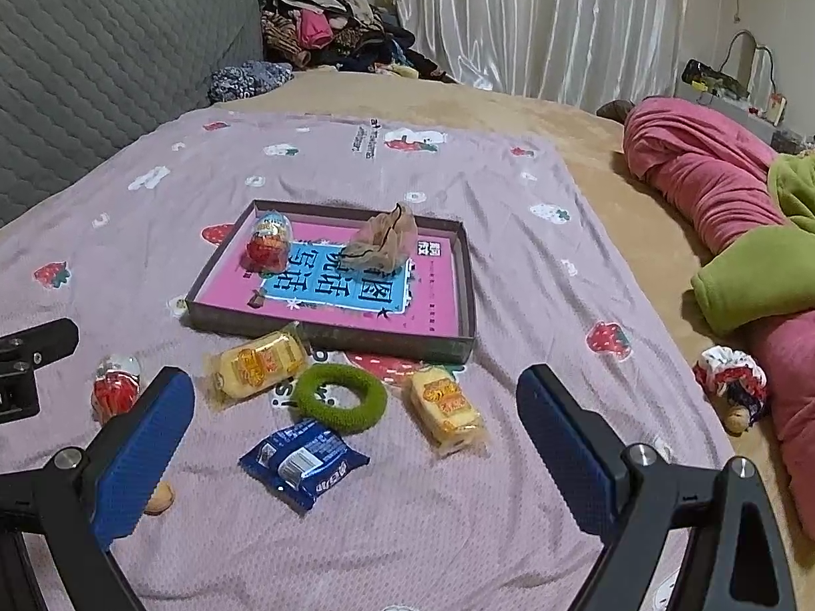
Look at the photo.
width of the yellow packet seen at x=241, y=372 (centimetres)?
4.6 cm
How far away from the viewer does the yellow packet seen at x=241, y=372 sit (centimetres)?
34.1 cm
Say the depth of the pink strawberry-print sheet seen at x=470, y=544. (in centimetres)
23.3 cm
